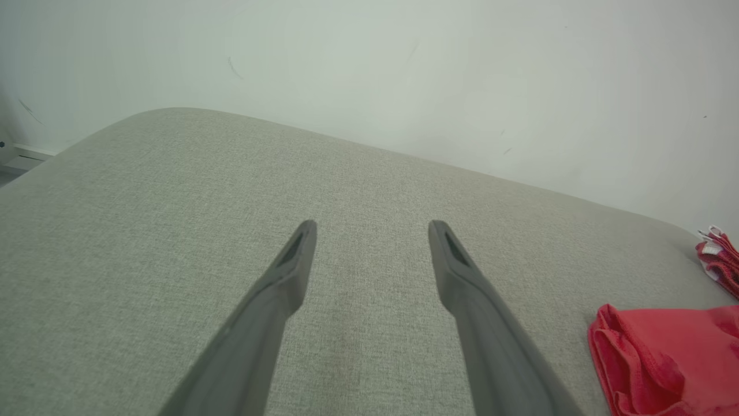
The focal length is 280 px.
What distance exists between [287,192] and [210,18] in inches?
16.15

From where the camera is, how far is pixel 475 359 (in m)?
0.063

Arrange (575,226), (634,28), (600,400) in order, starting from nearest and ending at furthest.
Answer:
1. (600,400)
2. (575,226)
3. (634,28)

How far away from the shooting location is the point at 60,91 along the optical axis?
1.769ft

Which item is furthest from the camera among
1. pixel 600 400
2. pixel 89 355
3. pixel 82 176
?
pixel 82 176

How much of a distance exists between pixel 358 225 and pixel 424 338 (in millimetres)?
110

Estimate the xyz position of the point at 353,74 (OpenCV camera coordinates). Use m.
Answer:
(-0.030, -0.233, 0.519)

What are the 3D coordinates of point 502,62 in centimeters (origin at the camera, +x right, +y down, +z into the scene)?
(24.0, -24.8, 50.1)

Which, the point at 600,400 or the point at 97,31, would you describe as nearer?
the point at 600,400

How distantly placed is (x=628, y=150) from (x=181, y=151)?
83.5 centimetres

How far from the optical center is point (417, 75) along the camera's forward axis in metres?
0.518

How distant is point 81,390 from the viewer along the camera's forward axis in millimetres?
130

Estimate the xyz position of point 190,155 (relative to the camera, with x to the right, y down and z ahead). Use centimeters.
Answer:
(-19.1, -4.7, 29.5)

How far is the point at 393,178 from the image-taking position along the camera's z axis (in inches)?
13.60

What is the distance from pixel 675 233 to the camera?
1.589 ft

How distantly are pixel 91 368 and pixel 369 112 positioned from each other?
0.519 m

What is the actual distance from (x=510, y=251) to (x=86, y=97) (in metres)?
0.817

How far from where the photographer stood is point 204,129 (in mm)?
350

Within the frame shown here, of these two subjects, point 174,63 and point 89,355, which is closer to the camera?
point 89,355

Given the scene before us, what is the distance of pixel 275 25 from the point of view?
1.557ft

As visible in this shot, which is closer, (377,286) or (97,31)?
(377,286)

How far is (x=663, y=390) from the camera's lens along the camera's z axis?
184 millimetres

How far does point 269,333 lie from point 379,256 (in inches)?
6.69
